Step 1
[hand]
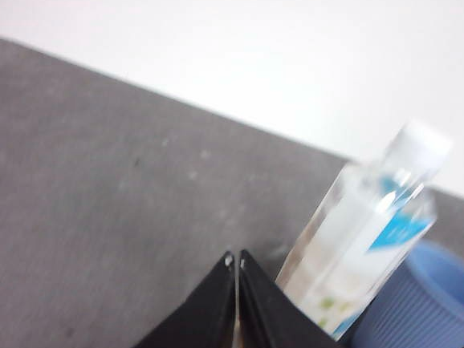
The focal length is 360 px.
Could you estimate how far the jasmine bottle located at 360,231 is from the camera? ~21.6 cm
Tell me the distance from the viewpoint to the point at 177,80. ~70.7 cm
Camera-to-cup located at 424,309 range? ~28.0 cm
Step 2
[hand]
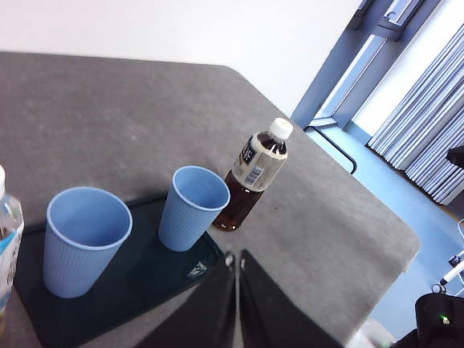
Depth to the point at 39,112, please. ~63.6 cm
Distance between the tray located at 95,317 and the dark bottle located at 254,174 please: ~27.7 cm
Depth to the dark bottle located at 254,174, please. ~54.0 cm
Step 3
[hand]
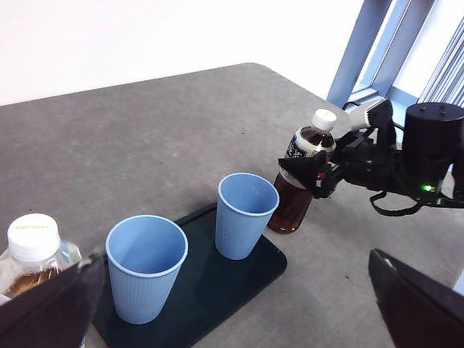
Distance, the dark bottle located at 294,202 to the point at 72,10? ~55.0 cm
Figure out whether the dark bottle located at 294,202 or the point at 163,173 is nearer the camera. the dark bottle located at 294,202
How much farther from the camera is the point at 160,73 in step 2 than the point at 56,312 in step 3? 86.2 cm
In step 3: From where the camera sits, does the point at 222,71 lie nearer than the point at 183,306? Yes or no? no
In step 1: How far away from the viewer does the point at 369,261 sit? ~22.3 cm
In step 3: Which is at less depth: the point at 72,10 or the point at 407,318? the point at 407,318
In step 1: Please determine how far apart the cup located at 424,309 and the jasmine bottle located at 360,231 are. ~12.0 cm
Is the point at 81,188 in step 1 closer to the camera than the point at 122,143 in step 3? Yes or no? yes
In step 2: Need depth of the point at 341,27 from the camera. ~159.4 cm
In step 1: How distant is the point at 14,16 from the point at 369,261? ~69.8 cm
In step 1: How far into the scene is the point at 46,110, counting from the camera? ~51.0 cm
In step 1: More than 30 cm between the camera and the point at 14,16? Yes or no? yes
